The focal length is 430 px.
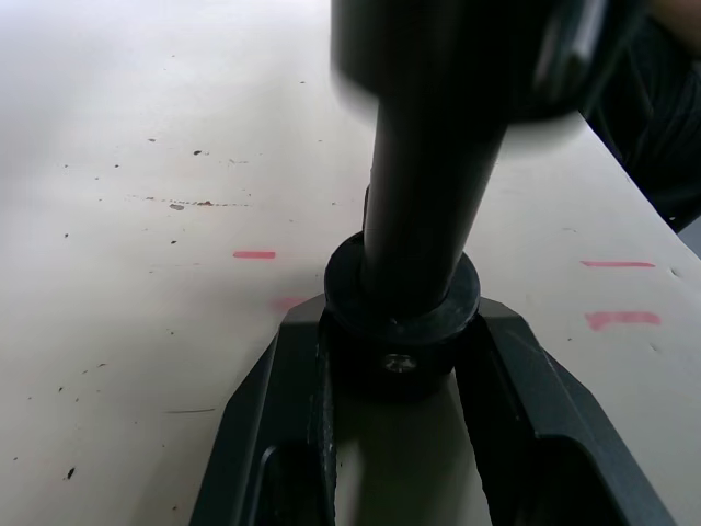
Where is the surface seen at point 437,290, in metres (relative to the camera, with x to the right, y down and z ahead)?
(0.015, 0.005, 0.070)

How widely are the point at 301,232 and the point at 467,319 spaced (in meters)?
0.067

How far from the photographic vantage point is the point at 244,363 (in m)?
0.096

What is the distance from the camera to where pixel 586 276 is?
0.406 feet

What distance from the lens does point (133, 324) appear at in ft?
0.335

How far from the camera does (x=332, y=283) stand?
0.078m

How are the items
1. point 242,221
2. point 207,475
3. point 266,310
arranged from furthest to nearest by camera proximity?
point 242,221 → point 266,310 → point 207,475

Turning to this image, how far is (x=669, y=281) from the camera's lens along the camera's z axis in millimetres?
125

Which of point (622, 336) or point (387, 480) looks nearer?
point (387, 480)

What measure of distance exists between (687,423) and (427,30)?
0.339 feet

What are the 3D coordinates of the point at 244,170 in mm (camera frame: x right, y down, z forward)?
(-35, -31, 146)

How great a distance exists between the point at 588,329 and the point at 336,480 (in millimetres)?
75

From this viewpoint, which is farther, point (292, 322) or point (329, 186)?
point (329, 186)

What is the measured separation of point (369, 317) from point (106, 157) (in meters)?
0.120

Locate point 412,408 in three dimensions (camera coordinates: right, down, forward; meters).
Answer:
(0.013, 0.031, 0.090)

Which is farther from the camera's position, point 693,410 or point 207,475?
point 693,410

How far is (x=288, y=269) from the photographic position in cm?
11.7

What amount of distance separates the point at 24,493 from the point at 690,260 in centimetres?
18.0

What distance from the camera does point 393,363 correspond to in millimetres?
74

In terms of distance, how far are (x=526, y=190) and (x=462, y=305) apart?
94 millimetres

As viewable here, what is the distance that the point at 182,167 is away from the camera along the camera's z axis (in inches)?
5.66

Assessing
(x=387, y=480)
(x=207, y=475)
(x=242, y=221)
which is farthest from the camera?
(x=242, y=221)

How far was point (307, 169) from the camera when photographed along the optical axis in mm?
150
